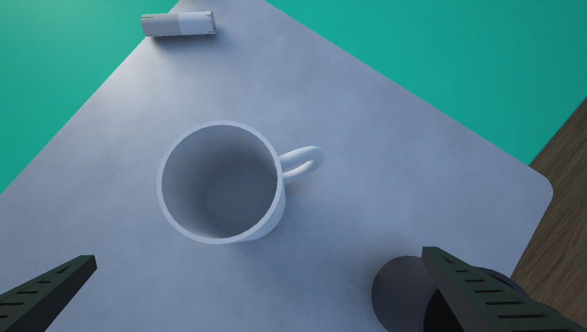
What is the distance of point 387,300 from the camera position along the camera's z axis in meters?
0.23

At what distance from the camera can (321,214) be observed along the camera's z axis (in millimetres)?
294

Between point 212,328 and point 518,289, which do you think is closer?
point 518,289

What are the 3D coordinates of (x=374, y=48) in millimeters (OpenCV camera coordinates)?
(85, -124, 333)

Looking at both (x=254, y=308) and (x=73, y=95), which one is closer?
(x=254, y=308)

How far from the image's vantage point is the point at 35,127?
31.1 cm

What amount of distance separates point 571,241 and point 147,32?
3.933ft

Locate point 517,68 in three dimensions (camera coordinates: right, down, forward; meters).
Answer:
(0.233, -0.102, 0.329)

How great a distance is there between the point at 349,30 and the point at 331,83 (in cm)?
6.5

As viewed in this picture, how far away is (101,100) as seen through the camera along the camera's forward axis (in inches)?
12.48

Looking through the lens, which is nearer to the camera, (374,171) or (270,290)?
(270,290)

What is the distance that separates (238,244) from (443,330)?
0.19m

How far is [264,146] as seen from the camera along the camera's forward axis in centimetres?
20.6

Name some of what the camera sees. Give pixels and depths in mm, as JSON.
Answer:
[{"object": "battery", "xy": [178, 23], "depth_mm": 315}, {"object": "mug", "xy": [228, 182], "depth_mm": 296}]

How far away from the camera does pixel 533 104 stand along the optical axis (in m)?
0.32

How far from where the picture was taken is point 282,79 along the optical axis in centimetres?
32.3

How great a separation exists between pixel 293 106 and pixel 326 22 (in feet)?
0.34

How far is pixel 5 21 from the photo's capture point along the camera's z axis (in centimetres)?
33.6
